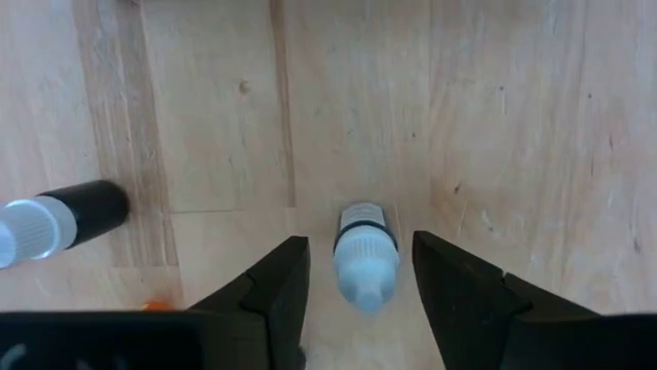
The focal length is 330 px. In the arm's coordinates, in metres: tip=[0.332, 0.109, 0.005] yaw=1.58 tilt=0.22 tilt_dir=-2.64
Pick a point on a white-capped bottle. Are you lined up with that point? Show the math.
White-capped bottle: at (364, 252)
Where the gripper would land: (361, 243)
Gap right in the image: about 0.001 m
Gap up in the image: about 0.006 m (measured parallel to the ground, though from here the point appears below the landing spot)
Image right, in the arm's axes = (cos(yaw), sin(yaw)) = (cos(1.58), sin(1.58)) = (-0.009, 1.000)
Image up, in the arm's axes = (-sin(yaw), cos(yaw)) = (-1.000, -0.009)
Move = gap right * image right + gap up * image up = 0.001 * (-0.009, 1.000) + 0.006 * (-1.000, -0.009) = (-0.006, 0.001) m
New position = tip + move = (0.332, 0.109) + (-0.006, 0.001) = (0.326, 0.110) m
Length of the move = sqrt((-0.006)^2 + 0.001^2) = 0.006 m
Lined up (within 0.02 m)? 0.006 < 0.02, so yes
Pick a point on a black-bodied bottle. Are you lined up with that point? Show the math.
Black-bodied bottle: at (62, 222)
Where the gripper would land: (361, 243)
Gap right in the image: about -0.086 m
Gap up in the image: about 0.011 m
Image right, in the arm's axes = (cos(yaw), sin(yaw)) = (cos(1.58), sin(1.58)) = (-0.009, 1.000)
Image up, in the arm's axes = (-sin(yaw), cos(yaw)) = (-1.000, -0.009)
Move = gap right * image right + gap up * image up = -0.086 * (-0.009, 1.000) + 0.011 * (-1.000, -0.009) = (-0.010, -0.086) m
New position = tip + move = (0.332, 0.109) + (-0.010, -0.086) = (0.322, 0.023) m
Length of the move = sqrt((-0.010)^2 + (-0.086)^2) = 0.087 m
Lined up (within 0.02 m)? 0.087 >= 0.02, so no
